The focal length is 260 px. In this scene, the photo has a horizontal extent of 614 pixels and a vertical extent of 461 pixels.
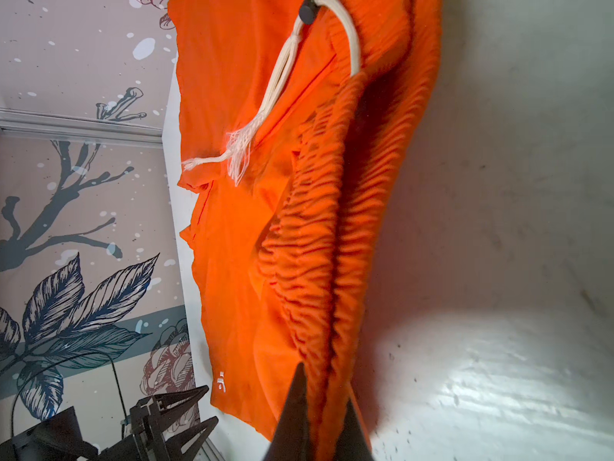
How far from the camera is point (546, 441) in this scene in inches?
3.50

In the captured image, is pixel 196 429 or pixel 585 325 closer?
pixel 585 325

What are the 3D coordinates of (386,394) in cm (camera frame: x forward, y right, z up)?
(14.8, 4.6, -8.8)

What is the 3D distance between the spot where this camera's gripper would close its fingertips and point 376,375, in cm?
7.6

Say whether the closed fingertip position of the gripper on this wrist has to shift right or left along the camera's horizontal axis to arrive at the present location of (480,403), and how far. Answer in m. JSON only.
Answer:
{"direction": "right", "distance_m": 0.070}

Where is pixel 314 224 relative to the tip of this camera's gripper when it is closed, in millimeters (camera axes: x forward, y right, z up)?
(1, 0, 51)

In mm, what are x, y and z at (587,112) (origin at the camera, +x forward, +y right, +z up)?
(73, 84, 33)

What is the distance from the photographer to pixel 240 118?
239mm

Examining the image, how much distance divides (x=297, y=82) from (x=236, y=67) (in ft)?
0.430

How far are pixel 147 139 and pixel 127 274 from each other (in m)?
0.361

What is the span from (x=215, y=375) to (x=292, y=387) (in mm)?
436

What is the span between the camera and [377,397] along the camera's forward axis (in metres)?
0.154

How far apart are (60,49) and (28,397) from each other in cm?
63.9

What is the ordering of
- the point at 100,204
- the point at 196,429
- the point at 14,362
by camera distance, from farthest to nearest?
the point at 100,204 > the point at 14,362 > the point at 196,429

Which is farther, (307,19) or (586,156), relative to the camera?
(307,19)

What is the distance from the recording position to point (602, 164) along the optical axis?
7.1 cm

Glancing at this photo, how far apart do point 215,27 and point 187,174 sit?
201 millimetres

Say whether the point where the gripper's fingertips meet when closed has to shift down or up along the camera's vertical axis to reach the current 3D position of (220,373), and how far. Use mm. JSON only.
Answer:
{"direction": "down", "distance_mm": 164}

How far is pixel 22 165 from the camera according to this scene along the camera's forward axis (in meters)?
0.622

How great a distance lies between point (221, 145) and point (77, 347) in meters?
0.605

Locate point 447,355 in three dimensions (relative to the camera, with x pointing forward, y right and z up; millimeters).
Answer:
(116, 65, -54)

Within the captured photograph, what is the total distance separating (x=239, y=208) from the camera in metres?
0.266

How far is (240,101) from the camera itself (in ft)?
0.814

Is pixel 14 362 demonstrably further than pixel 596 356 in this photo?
Yes

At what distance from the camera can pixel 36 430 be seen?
0.325m

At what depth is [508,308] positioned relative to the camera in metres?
0.095

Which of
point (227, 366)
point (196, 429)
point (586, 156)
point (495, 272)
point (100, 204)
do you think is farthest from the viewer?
point (100, 204)
